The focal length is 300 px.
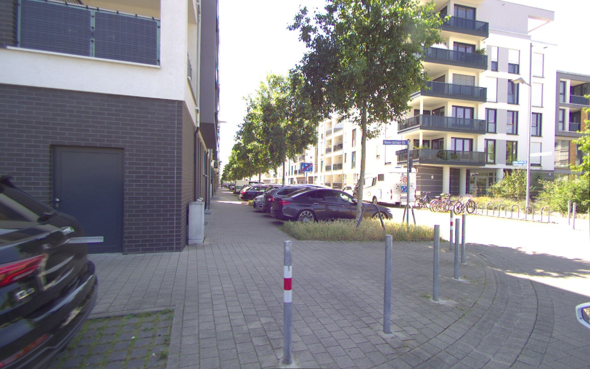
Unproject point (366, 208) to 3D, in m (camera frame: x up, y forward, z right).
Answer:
(-0.79, 11.56, 2.64)

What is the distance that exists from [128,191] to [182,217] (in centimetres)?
147

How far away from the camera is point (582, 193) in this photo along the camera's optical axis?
1536cm

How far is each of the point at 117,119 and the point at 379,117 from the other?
25.8 ft

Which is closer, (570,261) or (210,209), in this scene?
(570,261)

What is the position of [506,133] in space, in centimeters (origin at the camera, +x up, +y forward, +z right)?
(499, 2934, 2027)

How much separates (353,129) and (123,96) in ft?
124

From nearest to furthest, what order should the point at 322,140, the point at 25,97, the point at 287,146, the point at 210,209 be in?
the point at 25,97
the point at 210,209
the point at 287,146
the point at 322,140

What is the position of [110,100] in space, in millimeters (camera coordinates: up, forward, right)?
(1590, 5786, -3570)

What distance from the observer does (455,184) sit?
3155 centimetres

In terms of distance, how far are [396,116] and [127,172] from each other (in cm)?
803

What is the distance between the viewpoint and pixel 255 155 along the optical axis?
2196cm

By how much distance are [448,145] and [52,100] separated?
1147 inches

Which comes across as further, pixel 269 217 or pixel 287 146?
pixel 287 146

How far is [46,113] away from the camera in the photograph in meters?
5.45

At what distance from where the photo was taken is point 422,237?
29.5 ft

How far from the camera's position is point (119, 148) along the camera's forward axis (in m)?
5.99

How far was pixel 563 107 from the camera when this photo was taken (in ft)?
106

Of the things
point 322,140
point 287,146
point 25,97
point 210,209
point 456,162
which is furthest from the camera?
point 322,140

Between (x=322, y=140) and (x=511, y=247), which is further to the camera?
(x=322, y=140)

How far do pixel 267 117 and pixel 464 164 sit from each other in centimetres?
2059

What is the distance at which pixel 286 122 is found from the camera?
21.6m

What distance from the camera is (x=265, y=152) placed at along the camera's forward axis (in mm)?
22748
